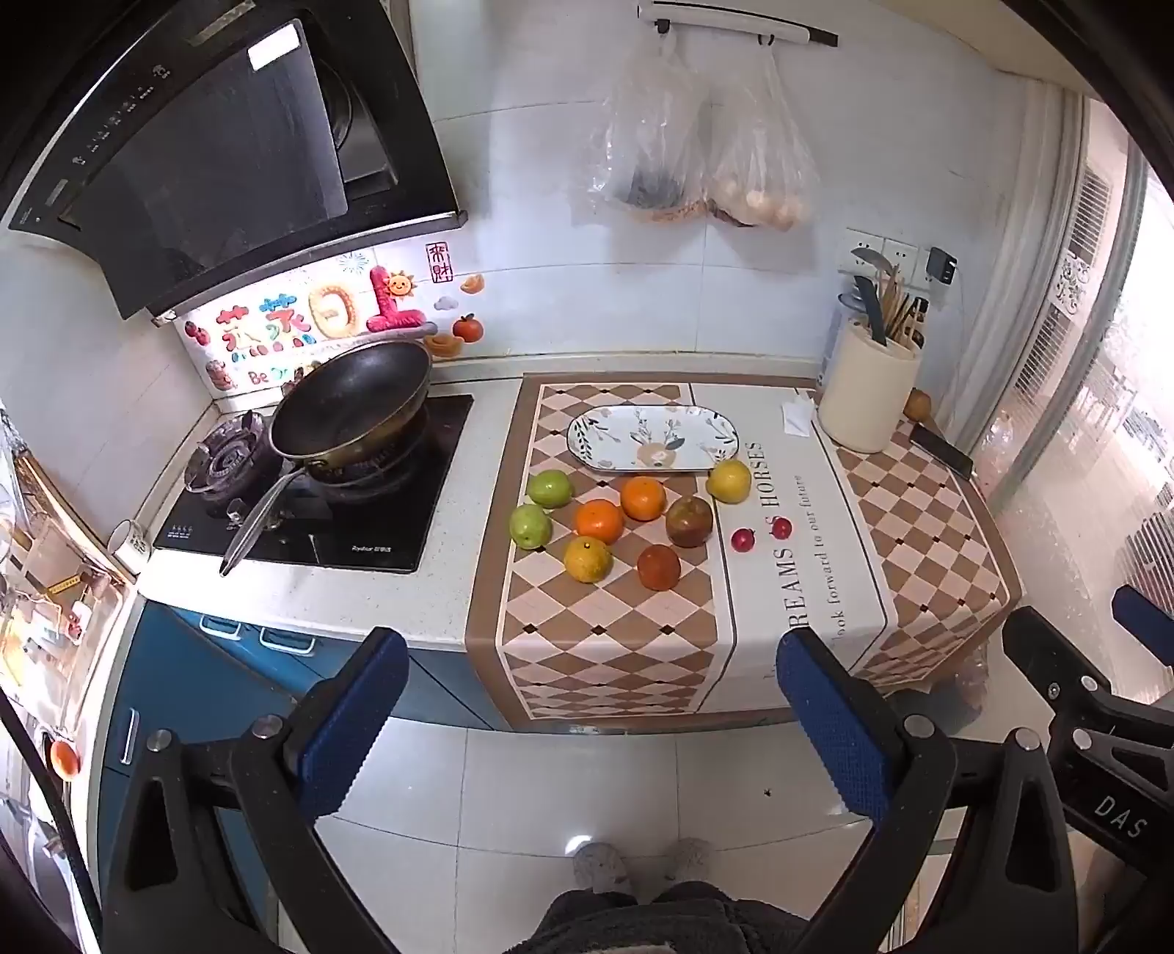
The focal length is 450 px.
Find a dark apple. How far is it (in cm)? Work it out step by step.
Position in the image: (690, 519)
Edges: (689, 496), (689, 548)
Apparent size = 548 - 496 = 52 px
Actual size ≈ 6.9 cm
Depth = focal length × actual size / apparent size = 450 × 6.9 / 52 = 59.7 cm
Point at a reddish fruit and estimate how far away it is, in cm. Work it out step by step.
Position in the image: (658, 567)
Edges: (658, 544), (658, 591)
Apparent size = 591 - 544 = 47 px
Actual size ≈ 5.8 cm
Depth = focal length × actual size / apparent size = 450 × 5.8 / 47 = 55.5 cm
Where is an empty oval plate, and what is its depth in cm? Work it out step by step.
Position in the image: (652, 438)
Edges: (566, 439), (739, 436)
Apparent size = √((739 - 566)² + (439 - 436)²) = 173 px
Actual size ≈ 28.4 cm
Depth = focal length × actual size / apparent size = 450 × 28.4 / 173 = 73.9 cm
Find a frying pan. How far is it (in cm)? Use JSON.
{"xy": [350, 400], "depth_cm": 74.3}
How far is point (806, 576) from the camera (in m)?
0.557
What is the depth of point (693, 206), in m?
0.587
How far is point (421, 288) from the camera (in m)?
0.744
